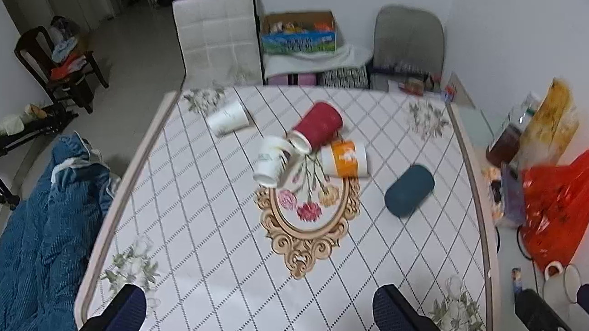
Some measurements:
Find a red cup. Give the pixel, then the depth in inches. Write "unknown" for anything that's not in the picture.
(317, 124), 22.5 in
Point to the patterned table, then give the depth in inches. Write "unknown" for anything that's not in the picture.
(211, 260), 20.0 in
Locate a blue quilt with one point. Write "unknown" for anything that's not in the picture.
(43, 232)
